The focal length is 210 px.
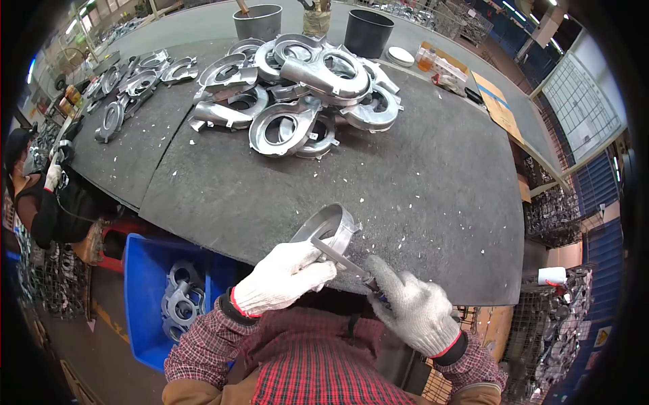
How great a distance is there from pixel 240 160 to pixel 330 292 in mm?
496

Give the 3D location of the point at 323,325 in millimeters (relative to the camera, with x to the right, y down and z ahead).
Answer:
(11, 316, 470)

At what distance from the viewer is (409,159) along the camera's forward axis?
0.515 meters

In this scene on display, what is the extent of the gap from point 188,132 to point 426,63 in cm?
95.0

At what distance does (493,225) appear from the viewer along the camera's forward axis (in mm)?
485

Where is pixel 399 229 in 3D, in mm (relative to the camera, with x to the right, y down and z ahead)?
(185, 62, 453)

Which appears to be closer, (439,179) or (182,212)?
(182,212)

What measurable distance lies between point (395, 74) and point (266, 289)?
0.800 metres

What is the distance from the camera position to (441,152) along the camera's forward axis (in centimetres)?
53.8

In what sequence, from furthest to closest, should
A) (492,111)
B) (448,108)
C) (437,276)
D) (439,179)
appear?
(492,111) → (448,108) → (439,179) → (437,276)

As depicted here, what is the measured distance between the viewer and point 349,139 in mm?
517

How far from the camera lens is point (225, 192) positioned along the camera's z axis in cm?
44.0

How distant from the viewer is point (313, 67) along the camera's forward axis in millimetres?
360

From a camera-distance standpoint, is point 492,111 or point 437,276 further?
point 492,111

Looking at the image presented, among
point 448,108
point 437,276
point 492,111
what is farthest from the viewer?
point 492,111

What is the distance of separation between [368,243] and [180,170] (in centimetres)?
49.6

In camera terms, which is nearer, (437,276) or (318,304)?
(437,276)

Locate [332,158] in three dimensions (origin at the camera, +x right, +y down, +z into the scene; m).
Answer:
(0.032, -0.106, 0.493)

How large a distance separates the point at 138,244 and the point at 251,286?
2.197 ft

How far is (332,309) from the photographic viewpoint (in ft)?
2.138

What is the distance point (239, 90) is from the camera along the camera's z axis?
1.491 feet

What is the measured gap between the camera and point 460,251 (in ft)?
1.477

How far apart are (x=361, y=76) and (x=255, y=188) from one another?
35.9 cm
